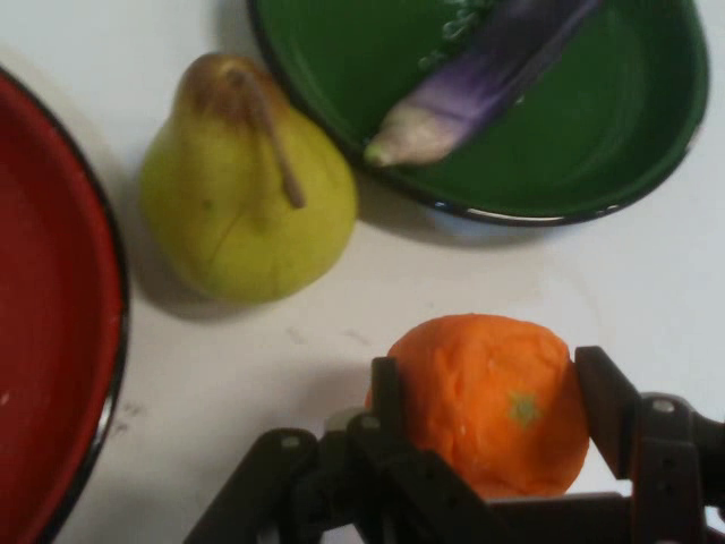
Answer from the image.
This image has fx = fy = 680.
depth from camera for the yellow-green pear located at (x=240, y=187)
~0.204 meters
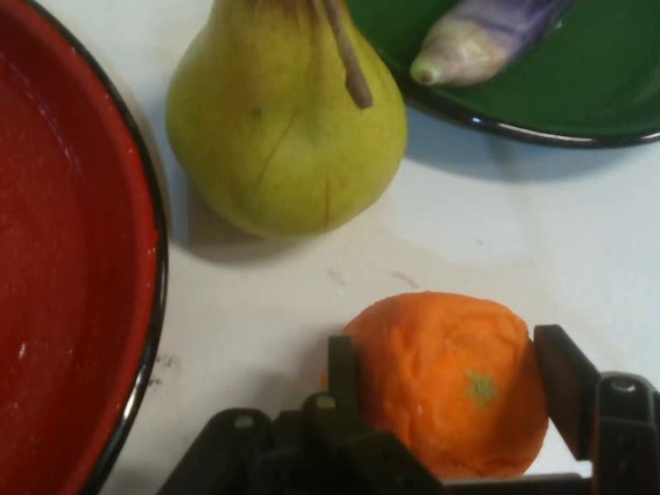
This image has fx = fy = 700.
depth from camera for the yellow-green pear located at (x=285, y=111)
~0.184 meters
